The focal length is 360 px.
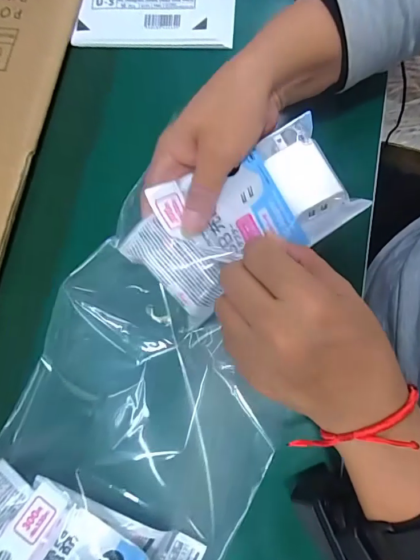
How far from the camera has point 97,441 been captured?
27.1cm

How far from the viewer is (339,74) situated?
0.839 feet

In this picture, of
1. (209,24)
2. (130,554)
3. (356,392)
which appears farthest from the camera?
(209,24)

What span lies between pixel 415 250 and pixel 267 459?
0.23 meters

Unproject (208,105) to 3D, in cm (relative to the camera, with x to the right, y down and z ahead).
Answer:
(0.2, -11.5, 23.5)

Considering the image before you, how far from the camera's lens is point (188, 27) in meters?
0.35

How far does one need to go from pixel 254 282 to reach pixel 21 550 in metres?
0.23

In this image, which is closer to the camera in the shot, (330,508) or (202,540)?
(330,508)

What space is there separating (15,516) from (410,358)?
316 mm

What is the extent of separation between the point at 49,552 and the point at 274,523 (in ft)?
0.49

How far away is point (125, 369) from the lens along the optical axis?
0.895ft

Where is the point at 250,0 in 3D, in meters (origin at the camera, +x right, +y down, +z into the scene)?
(0.044, -0.278, 0.348)

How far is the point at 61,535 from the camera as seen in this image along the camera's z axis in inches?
9.77

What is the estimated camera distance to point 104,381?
270 millimetres

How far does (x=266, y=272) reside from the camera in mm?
180

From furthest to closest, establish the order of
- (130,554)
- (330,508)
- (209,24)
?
1. (209,24)
2. (130,554)
3. (330,508)

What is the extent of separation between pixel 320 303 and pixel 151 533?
215 mm

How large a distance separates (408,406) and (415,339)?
0.425 ft

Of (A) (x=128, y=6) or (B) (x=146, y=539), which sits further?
(A) (x=128, y=6)

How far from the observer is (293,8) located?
23.4 cm

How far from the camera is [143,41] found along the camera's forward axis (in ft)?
1.17

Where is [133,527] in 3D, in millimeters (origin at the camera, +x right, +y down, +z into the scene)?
(-50, 174, 264)

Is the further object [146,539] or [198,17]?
[198,17]
